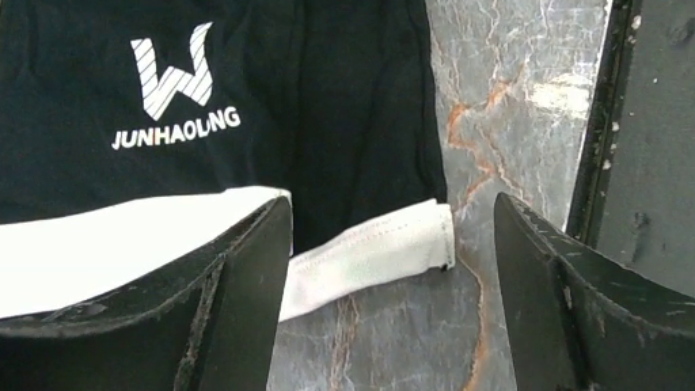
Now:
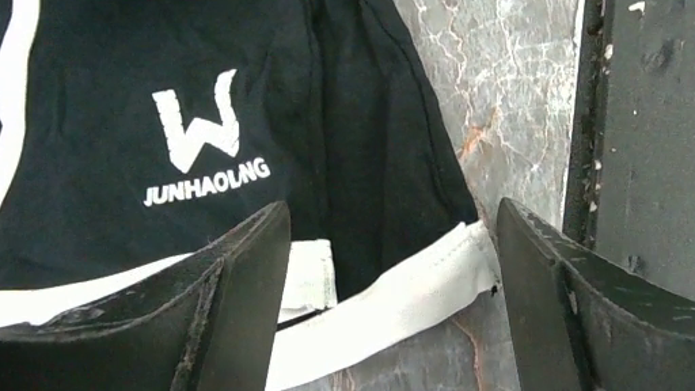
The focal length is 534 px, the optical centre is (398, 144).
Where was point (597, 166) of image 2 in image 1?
[615, 127]
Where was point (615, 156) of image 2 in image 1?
[632, 120]
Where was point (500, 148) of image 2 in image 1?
[524, 103]
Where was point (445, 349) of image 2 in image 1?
[452, 289]
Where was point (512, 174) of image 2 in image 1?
[533, 128]
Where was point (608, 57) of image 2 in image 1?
[636, 27]
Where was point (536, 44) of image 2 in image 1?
[569, 8]
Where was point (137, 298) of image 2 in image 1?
on the gripper
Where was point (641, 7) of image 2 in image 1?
out of view
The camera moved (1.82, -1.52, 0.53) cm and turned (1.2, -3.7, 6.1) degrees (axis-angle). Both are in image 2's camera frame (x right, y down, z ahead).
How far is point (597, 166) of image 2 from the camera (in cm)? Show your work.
In image 1: (615, 127)
Lens distortion: small
Corrected for the turn = (615, 127) rotated by (-1.2, 3.7, -6.1) degrees = (653, 112)
Shift in x = 653 - 597 = 56 px
Pixels from centre = 653 - 398 = 255 px
Depth = (focal length * move right - pixels from centre * move ahead) / shift = (534 * 1.82 - 255 * 0.53) / 56 = (971.88 - 135.15) / 56 = 836.73 / 56 = 14.9 cm
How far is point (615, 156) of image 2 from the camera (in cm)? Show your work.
In image 1: (632, 120)
Lens distortion: small
Corrected for the turn = (632, 120) rotated by (-1.2, 3.7, -6.1) degrees = (671, 103)
Shift in x = 671 - 615 = 56 px
Pixels from centre = 671 - 398 = 273 px
Depth = (focal length * move right - pixels from centre * move ahead) / shift = (534 * 1.82 - 273 * 0.53) / 56 = (971.88 - 144.69) / 56 = 827.19 / 56 = 14.8 cm
